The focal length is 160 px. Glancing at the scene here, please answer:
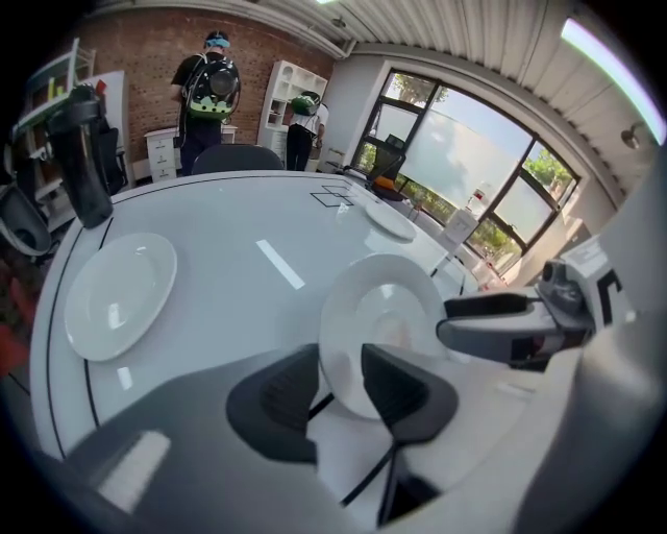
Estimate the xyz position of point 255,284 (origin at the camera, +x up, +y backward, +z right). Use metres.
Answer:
(-0.018, -0.153, -0.086)

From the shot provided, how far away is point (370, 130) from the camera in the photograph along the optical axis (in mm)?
2498

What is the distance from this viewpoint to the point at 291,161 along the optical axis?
2217 mm

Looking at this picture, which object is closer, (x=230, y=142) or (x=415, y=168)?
(x=230, y=142)

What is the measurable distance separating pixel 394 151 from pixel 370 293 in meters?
2.800

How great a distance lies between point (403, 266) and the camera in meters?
0.130

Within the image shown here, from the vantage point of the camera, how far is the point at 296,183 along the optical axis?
0.372 meters

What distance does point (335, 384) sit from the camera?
3.66 inches

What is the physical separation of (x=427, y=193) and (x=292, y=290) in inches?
120.87

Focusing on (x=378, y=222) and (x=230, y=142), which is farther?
(x=230, y=142)

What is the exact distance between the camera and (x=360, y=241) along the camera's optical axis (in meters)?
0.278

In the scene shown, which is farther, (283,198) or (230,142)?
(230,142)

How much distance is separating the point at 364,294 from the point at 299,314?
0.225ft

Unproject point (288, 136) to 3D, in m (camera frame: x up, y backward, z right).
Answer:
(2.001, -1.927, -0.763)

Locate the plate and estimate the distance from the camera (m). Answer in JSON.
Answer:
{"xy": [388, 312], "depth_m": 0.130}

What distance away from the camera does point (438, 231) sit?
7.545 feet

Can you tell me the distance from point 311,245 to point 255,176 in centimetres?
27.0

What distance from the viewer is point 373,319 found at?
0.407 feet
